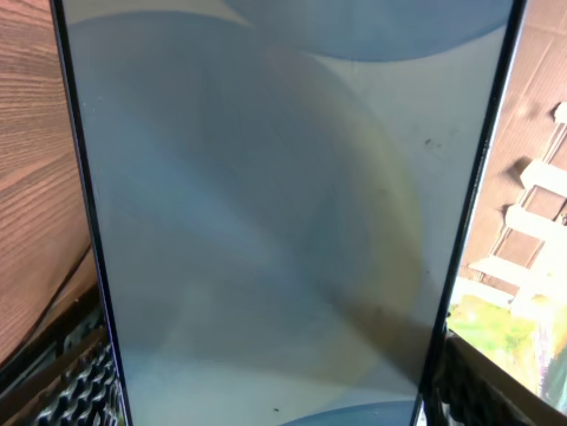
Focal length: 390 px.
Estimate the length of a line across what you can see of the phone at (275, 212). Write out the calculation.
Physical size ≈ 7.6 cm
Endpoints: (88, 212), (469, 212)
Apparent size = 469 - 88 = 381 px
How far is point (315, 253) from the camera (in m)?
0.08
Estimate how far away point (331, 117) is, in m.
0.07
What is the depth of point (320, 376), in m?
0.09
